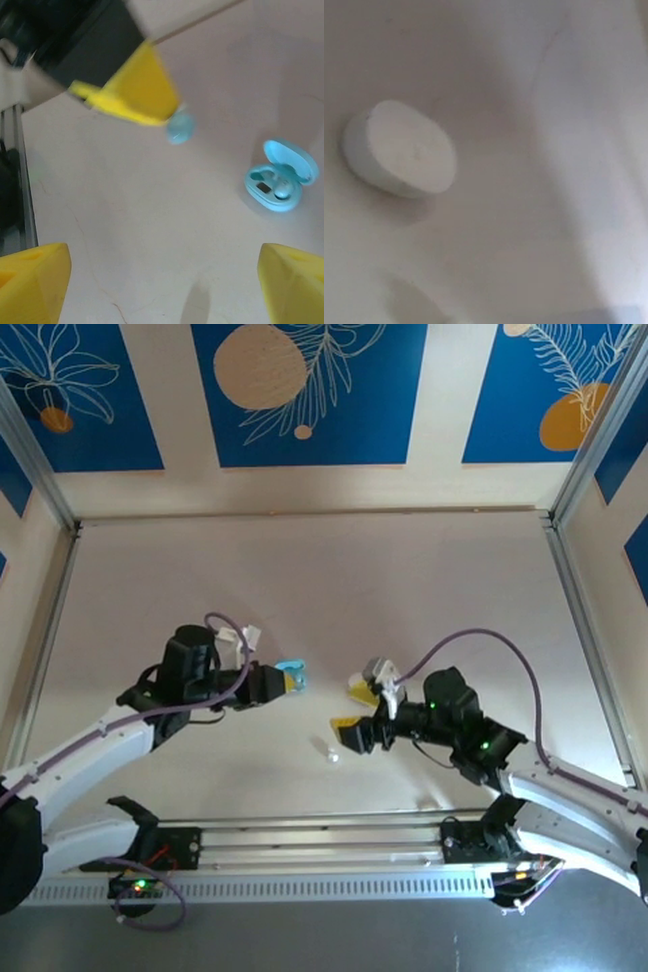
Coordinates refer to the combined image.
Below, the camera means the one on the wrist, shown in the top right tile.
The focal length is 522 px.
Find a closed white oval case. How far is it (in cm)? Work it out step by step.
Location: (400, 148)
Opposite edges: (346, 124), (454, 177)
Apparent span = √((454 − 346)² + (177 − 124)²) = 120 px
Physical span ≈ 6.0 cm
Depth = focal length × physical span ÷ apparent span = 522 × 6.0 ÷ 120 = 26.1 cm
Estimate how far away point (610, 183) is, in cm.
50.1
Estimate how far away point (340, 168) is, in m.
0.250
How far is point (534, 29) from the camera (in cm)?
42.1
